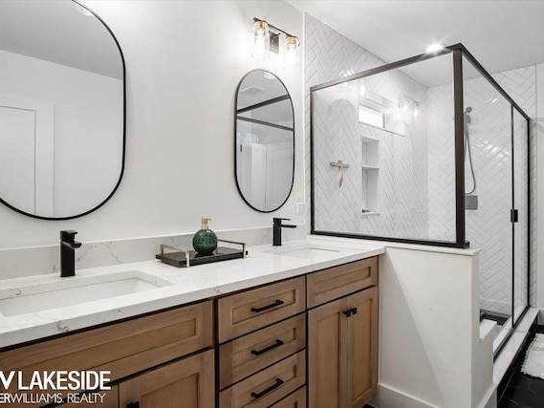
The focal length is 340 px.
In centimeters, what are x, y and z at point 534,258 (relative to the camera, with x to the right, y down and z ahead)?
(261, 54, 337)

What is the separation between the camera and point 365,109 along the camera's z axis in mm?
2787

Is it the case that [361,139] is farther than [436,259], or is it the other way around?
[361,139]

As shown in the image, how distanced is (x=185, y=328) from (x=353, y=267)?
0.99 meters

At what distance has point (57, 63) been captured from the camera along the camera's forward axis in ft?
4.43

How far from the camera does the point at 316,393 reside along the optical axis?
1523 mm

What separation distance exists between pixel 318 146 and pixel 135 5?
57.3 inches

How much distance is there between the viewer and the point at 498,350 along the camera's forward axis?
2.38 m

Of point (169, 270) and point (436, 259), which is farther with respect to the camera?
point (436, 259)

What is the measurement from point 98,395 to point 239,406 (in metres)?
0.52

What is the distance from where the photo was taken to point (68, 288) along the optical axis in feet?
4.01

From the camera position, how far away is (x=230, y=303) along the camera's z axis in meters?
1.17

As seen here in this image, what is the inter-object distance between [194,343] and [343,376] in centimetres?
95

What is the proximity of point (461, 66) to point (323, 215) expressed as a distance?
124 cm

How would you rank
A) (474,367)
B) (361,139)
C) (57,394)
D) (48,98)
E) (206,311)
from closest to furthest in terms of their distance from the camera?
(57,394) → (206,311) → (48,98) → (474,367) → (361,139)

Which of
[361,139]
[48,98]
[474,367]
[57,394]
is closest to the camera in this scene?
[57,394]

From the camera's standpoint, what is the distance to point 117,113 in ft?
4.94

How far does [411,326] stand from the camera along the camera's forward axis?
1.86 metres

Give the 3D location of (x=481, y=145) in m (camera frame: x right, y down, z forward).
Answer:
(1.56, -0.44, 2.54)

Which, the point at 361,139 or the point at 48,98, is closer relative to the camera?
the point at 48,98

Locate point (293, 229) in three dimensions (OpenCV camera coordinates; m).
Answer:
(0.15, 0.18, 2.30)

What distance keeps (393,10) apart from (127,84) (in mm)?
1940

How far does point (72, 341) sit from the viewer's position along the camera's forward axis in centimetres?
83
